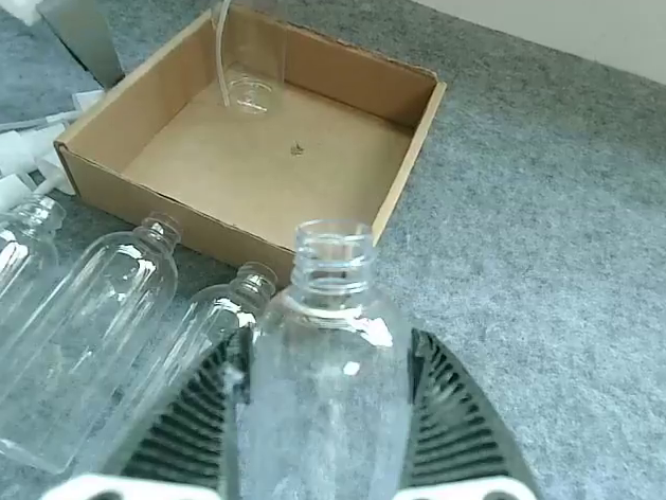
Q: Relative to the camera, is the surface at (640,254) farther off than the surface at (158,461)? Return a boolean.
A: true
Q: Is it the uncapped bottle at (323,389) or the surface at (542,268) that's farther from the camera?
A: the surface at (542,268)
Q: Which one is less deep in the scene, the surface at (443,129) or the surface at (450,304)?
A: the surface at (450,304)
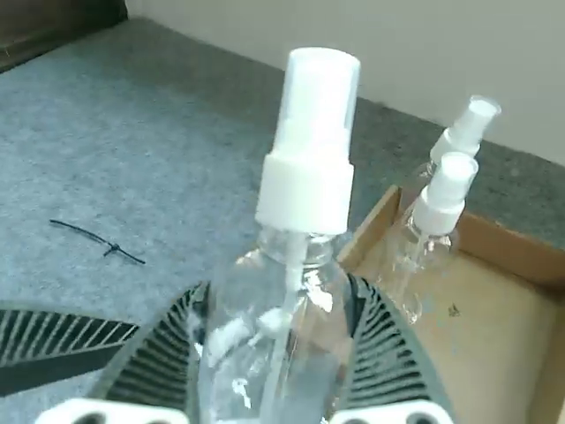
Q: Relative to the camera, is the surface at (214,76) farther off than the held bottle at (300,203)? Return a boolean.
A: true
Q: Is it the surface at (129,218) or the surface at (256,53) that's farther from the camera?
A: the surface at (256,53)
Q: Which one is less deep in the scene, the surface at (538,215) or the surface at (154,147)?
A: the surface at (538,215)
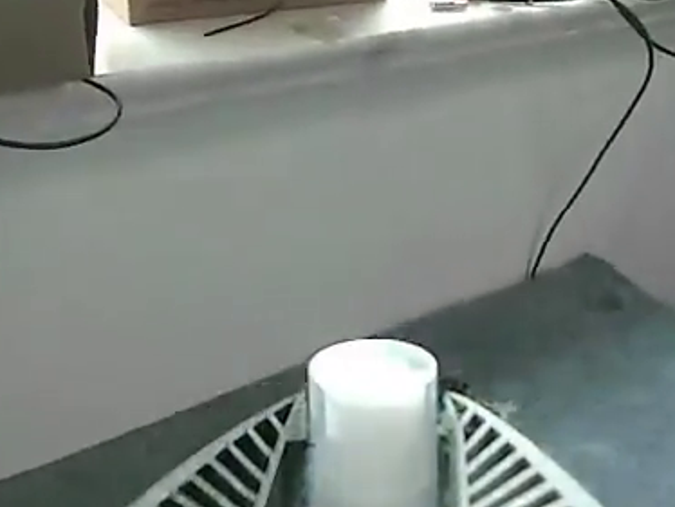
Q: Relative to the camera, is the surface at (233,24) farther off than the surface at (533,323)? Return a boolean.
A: false
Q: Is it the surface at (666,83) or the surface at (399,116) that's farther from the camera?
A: the surface at (666,83)
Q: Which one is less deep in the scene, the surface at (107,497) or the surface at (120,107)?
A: the surface at (120,107)
